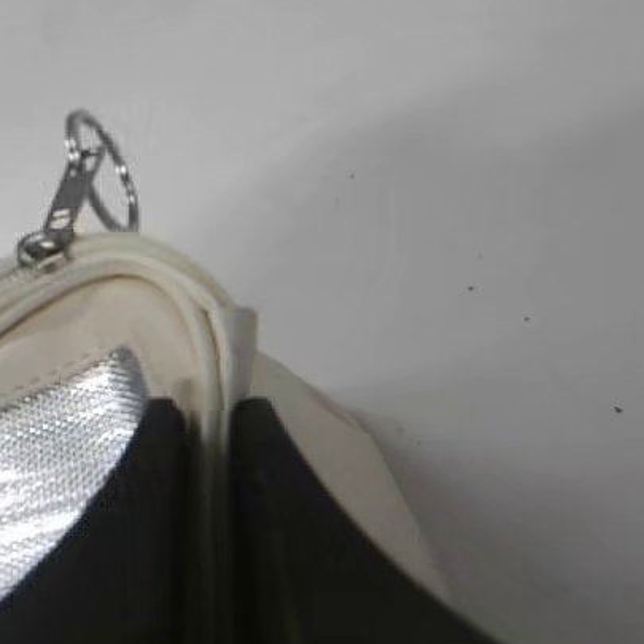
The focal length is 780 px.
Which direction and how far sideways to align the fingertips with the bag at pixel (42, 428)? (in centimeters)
2.6 cm to the left or so.

